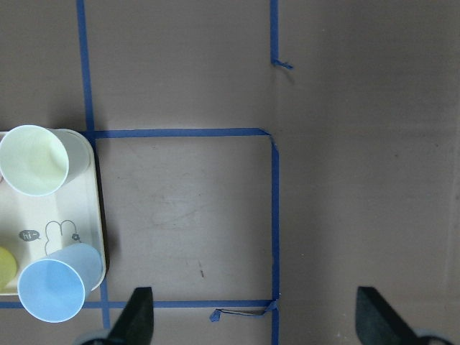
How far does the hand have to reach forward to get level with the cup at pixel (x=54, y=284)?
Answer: 25.8 centimetres
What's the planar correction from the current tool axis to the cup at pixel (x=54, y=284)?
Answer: left 24.4 centimetres; down 11.6 centimetres
